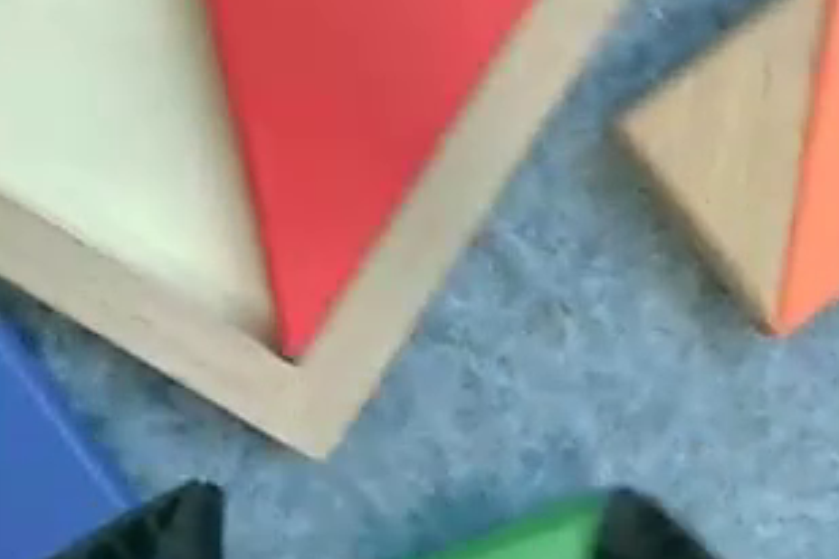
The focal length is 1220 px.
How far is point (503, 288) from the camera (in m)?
0.167
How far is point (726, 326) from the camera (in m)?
0.169
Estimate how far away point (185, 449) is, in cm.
16.8
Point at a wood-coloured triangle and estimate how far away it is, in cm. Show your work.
Location: (715, 134)
Edges: (627, 116), (801, 144)
Size in the image = sqrt((801 - 627)**2 + (144 - 116)**2) = 176 px
Real size ~ 2.3 cm
Distance = focal length * real size / size in the image = 1220 * 2.3 / 176 = 15.9 cm
